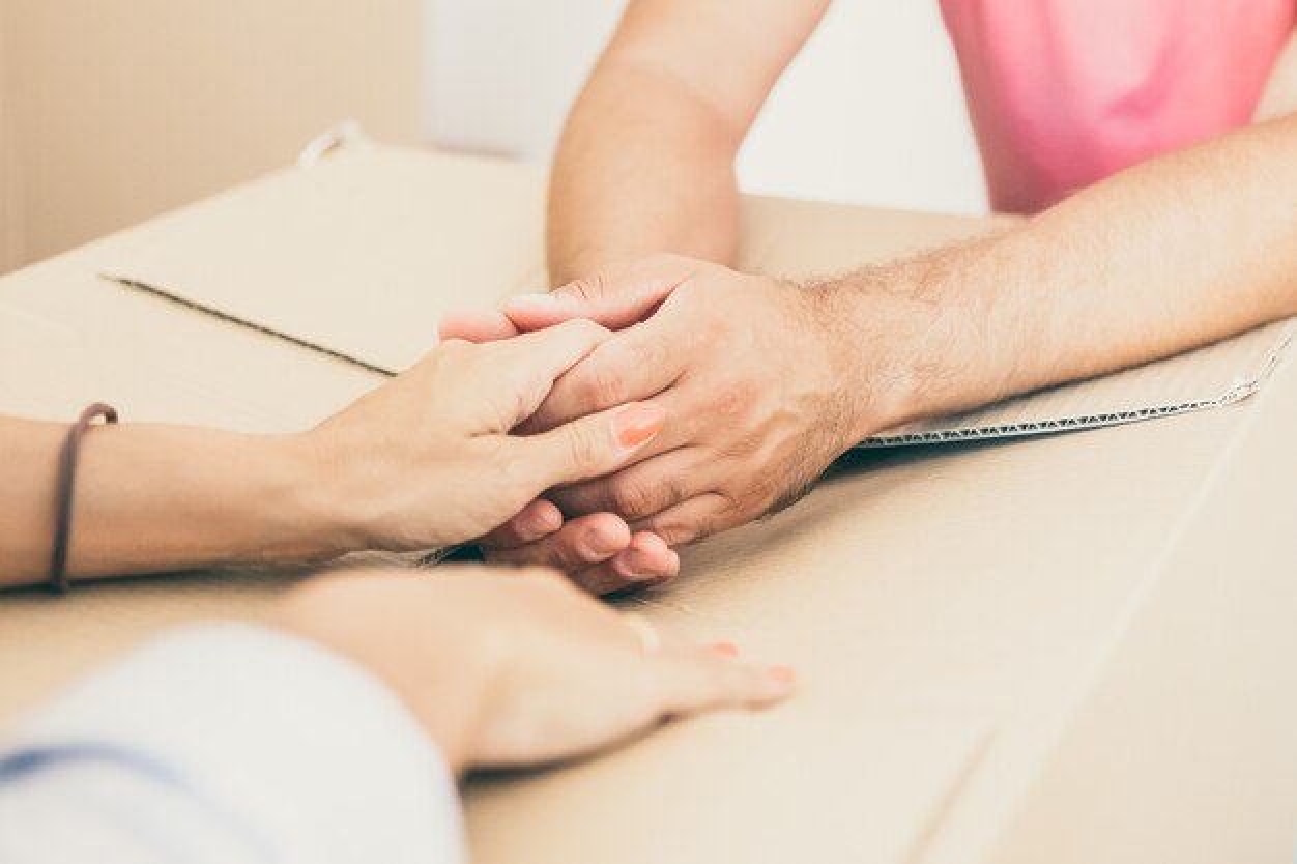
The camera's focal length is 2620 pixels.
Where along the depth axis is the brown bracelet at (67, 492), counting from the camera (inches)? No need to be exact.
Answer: I'd say 35 in.
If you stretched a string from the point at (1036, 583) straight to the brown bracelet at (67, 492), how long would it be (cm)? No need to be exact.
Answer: They're about 33 cm apart.
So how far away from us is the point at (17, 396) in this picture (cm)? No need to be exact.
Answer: Around 100 cm.
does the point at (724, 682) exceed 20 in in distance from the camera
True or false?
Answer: true
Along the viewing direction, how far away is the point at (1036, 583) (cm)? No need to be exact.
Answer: Approximately 87 cm.
